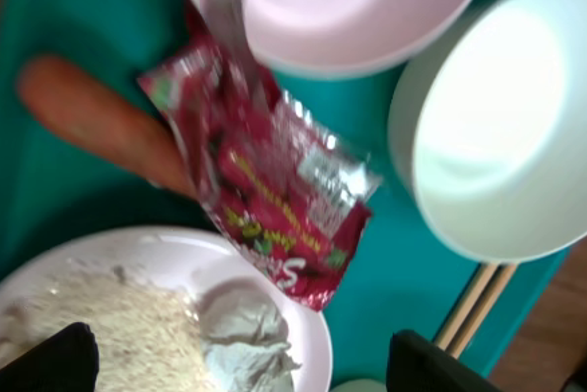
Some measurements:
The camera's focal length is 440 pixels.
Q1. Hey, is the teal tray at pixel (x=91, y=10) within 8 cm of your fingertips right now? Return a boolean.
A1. False

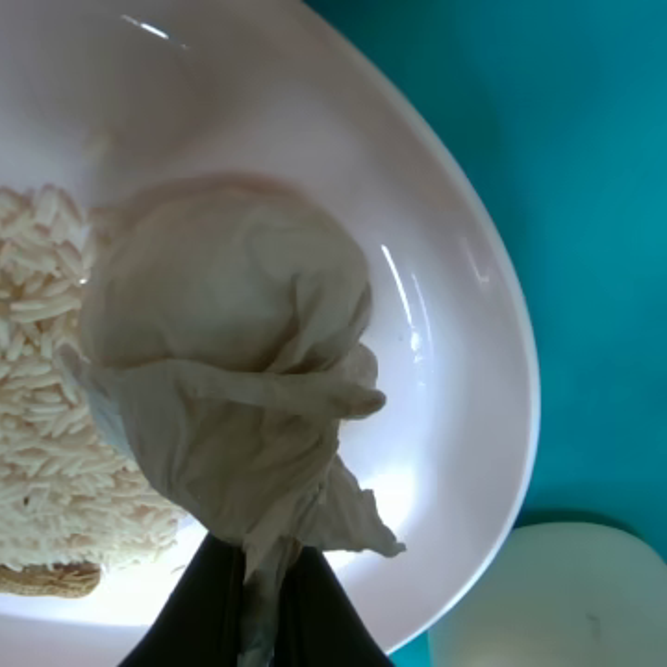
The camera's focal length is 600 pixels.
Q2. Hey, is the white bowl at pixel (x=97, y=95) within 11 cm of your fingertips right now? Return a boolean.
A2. True

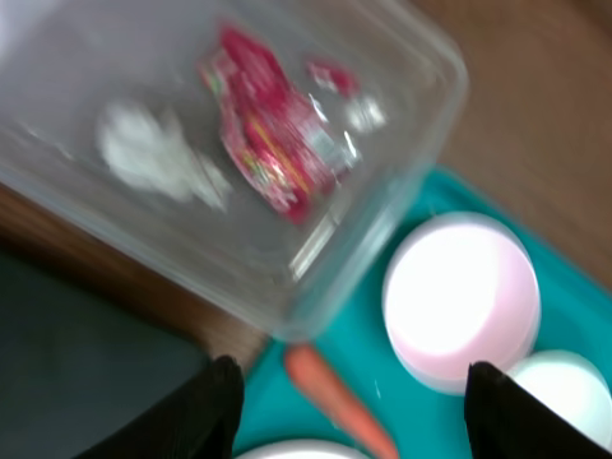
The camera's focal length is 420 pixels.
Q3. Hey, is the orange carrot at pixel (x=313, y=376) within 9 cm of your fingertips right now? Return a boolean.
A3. False

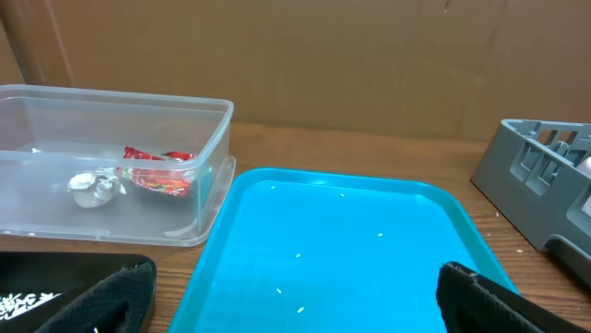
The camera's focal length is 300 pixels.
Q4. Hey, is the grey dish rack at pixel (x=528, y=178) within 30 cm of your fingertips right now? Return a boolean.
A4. False

